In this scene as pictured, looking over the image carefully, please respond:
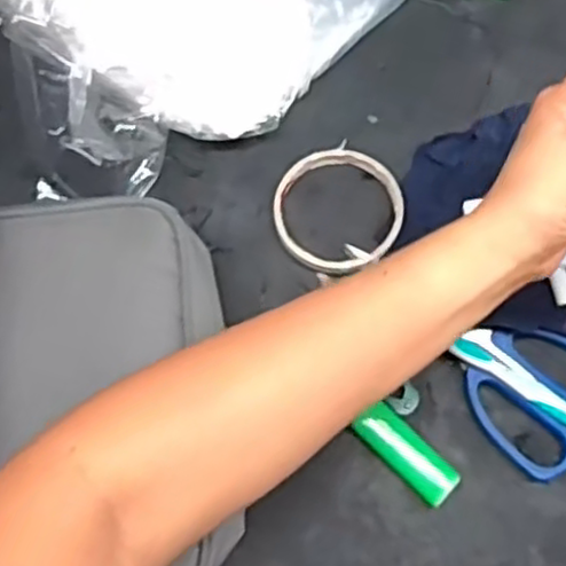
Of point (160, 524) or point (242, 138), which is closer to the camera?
point (160, 524)

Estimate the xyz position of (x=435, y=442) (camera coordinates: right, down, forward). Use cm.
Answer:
(9.1, 9.4, 47.7)

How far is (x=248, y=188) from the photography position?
0.521 metres

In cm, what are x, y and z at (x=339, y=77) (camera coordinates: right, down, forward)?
(3.9, -14.1, 53.2)

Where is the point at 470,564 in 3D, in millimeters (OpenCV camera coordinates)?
(105, 156, 455)

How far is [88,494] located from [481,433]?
0.259 metres

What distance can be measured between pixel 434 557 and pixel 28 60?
36.1cm

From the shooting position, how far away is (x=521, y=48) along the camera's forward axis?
0.546m

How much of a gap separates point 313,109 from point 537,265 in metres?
0.220

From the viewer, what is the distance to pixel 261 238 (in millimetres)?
505

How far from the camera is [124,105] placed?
20.25 inches

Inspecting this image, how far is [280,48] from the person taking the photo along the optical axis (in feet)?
1.651

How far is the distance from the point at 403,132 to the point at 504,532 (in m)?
0.255

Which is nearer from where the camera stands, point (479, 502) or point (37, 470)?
point (37, 470)

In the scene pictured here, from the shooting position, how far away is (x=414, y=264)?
34.8 cm

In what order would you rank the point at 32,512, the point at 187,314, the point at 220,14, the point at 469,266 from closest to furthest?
the point at 32,512
the point at 469,266
the point at 187,314
the point at 220,14

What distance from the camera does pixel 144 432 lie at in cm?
31.4

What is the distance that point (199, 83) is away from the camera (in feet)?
1.712

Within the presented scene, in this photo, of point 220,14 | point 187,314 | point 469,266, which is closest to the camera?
point 469,266

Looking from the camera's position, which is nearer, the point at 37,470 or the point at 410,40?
the point at 37,470

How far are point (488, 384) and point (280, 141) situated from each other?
0.205 metres

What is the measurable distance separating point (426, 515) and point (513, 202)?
204 mm

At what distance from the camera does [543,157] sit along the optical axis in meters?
0.356
